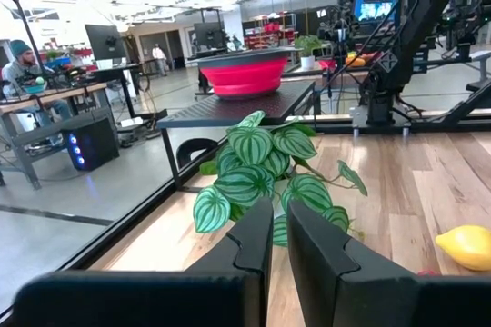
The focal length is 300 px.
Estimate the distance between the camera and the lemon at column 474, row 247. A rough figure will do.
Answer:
approx. 0.28 m
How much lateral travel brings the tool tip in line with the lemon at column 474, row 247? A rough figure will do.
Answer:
0.21 m to the right
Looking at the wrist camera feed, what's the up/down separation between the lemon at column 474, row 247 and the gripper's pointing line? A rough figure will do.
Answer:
0.12 m down
